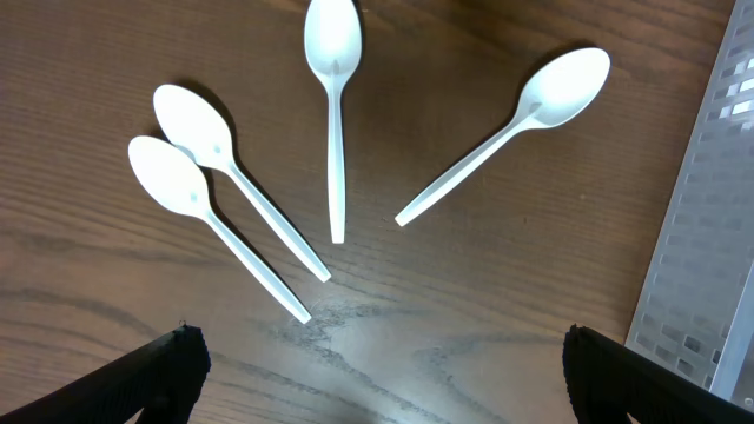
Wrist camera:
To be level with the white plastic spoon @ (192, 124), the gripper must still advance 18.3 centimeters.
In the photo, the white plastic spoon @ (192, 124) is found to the left of the gripper.
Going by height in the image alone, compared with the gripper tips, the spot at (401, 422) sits lower.
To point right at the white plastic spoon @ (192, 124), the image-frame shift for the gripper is up.
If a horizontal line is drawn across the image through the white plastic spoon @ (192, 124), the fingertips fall below it.
